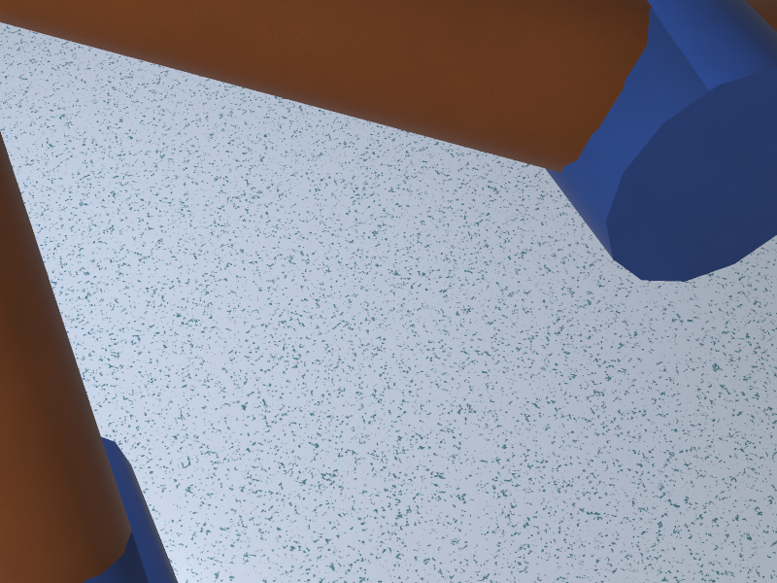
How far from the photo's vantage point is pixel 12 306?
588 millimetres

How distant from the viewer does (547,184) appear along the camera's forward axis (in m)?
1.221

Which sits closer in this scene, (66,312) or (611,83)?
(611,83)

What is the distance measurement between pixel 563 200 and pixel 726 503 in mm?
298

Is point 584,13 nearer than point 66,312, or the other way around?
point 584,13

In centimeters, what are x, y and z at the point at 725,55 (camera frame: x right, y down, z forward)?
(12.3, -8.6, 57.0)

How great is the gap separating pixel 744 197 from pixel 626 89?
0.073m

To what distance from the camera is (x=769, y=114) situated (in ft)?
1.911

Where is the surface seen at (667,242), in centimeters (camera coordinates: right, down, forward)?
(10.9, -1.9, 61.1)

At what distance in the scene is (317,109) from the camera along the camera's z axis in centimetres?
128.7

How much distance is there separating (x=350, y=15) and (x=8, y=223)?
15.2 cm

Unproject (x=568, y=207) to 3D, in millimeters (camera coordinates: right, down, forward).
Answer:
(139, -65, 1203)

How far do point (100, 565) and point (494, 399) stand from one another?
1.359 feet

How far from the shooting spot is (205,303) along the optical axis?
1.140m

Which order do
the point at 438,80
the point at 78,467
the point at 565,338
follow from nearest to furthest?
the point at 438,80 → the point at 78,467 → the point at 565,338

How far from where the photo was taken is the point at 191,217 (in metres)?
1.202

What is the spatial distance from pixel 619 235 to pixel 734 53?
0.263 ft

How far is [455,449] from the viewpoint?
104.5 cm

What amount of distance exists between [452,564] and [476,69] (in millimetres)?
501

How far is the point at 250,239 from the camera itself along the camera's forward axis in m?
1.184

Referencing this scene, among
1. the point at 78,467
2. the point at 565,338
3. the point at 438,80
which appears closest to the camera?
the point at 438,80

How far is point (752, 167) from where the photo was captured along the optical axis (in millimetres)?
601
